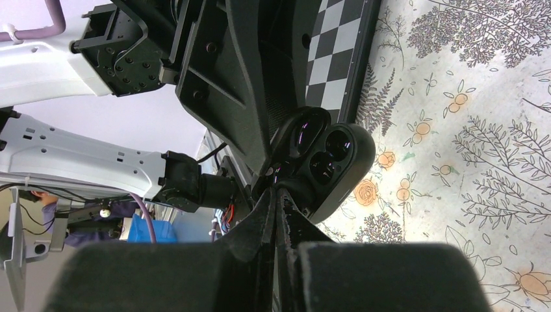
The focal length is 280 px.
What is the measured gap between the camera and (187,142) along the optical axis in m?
0.80

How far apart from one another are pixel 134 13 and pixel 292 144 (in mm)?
176

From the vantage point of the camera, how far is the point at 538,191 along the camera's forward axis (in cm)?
17.5

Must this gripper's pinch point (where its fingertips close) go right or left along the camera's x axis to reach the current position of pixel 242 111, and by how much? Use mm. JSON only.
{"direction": "left", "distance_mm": 19}

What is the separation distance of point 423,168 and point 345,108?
105 millimetres

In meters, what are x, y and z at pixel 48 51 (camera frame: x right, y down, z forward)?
(-0.197, -0.093, 0.239)

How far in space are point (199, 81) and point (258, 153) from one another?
0.07 meters

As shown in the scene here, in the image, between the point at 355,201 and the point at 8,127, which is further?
the point at 8,127

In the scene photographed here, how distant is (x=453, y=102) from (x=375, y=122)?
79mm

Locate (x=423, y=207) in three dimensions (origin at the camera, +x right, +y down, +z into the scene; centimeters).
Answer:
(12.2, 4.1, 23.4)

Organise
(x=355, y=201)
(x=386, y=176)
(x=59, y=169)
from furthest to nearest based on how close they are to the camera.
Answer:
(x=59, y=169)
(x=355, y=201)
(x=386, y=176)

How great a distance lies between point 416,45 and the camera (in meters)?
0.27

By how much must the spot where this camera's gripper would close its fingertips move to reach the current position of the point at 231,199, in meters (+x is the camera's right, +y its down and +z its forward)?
(-0.086, 0.058, 0.376)

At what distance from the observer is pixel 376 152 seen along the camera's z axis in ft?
0.94

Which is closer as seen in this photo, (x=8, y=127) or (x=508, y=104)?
(x=508, y=104)

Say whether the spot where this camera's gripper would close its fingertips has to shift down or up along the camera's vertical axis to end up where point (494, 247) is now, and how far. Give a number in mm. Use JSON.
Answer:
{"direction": "down", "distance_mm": 41}

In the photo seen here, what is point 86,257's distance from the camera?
0.107 ft

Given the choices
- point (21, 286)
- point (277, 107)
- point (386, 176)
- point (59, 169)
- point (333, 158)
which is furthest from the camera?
point (21, 286)

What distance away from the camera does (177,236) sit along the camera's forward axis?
0.83 metres

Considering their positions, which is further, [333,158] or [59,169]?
[59,169]

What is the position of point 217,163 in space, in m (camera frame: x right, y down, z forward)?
(-0.138, 0.010, 0.643)

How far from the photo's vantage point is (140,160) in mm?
425

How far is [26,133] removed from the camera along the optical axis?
1.120 ft

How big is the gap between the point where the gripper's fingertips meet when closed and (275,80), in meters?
0.07

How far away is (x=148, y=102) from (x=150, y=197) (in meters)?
0.35

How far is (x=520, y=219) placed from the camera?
0.588 feet

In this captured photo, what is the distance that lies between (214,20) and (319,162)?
0.10 m
